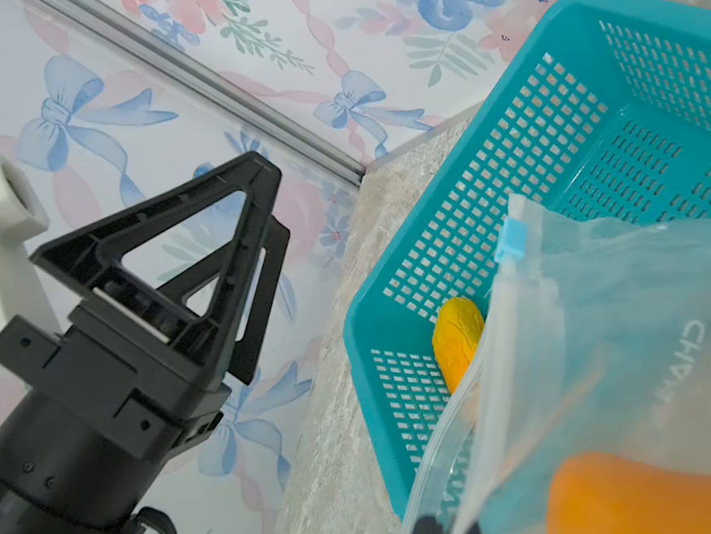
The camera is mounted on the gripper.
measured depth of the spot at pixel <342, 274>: 90.3 centimetres.
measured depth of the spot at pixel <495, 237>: 50.7 centimetres.
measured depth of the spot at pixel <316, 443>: 71.2 centimetres.
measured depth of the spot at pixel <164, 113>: 80.6 centimetres.
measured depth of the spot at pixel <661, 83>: 38.2 centimetres.
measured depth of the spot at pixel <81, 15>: 75.3 centimetres.
